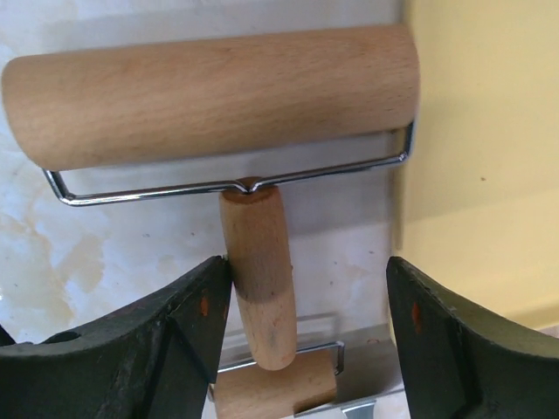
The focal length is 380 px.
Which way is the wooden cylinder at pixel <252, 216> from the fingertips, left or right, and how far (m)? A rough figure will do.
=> left 0.02
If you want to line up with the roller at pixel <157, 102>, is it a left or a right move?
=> left
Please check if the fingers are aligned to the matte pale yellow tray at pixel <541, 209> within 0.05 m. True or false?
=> false
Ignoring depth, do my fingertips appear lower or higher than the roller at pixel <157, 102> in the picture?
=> lower
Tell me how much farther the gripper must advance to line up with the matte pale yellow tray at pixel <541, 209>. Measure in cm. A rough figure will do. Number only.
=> 4
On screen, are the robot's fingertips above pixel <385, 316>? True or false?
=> true
